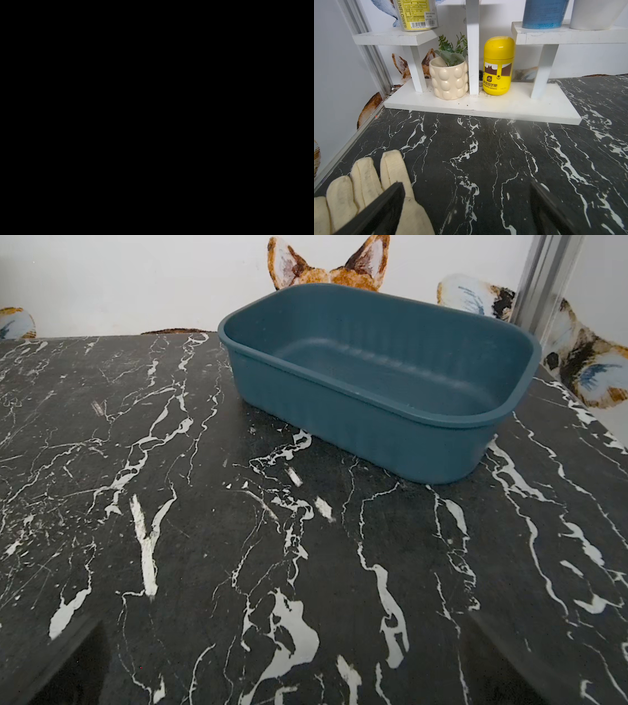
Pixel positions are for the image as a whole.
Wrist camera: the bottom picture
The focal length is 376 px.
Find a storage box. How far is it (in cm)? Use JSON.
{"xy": [378, 376], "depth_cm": 38.2}
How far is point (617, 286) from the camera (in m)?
0.359
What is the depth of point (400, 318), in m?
0.371
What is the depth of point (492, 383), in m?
0.333
